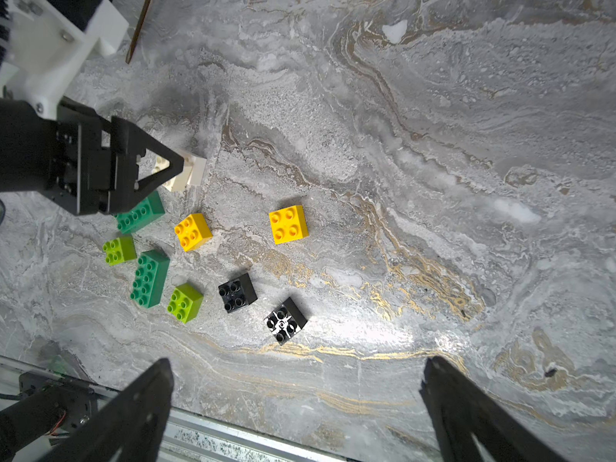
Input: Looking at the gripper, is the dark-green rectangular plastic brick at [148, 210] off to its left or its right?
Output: Left
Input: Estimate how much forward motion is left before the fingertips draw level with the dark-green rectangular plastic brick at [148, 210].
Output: Approximately 23.6 centimetres
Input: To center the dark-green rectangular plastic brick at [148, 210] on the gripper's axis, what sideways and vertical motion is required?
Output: Left: 19.7 centimetres / down: 4.2 centimetres
